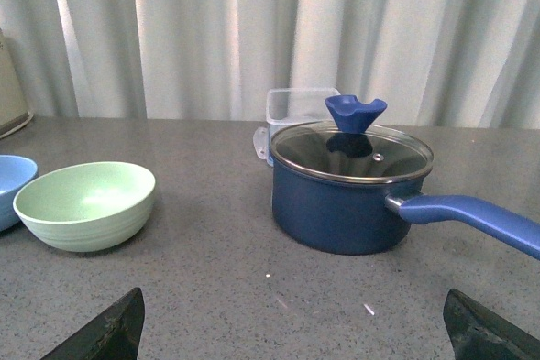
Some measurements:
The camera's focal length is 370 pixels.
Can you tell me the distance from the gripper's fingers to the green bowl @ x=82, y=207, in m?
0.394 m.
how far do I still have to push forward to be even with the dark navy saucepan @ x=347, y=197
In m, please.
0.223 m.
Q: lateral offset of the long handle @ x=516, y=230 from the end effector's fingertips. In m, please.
Right: 0.166 m.
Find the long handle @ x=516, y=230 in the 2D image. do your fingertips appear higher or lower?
Lower.
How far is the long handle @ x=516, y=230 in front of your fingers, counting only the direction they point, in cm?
13.0 cm.
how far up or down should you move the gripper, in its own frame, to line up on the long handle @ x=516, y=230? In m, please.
Down: 0.060 m.
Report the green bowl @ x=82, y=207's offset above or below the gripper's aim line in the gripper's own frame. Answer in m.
Down: 0.137 m.
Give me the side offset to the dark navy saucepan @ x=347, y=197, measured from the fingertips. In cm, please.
Right: 7.4 cm.
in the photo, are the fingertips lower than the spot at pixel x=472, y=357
No.
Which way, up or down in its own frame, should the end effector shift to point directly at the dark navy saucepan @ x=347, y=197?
Down.
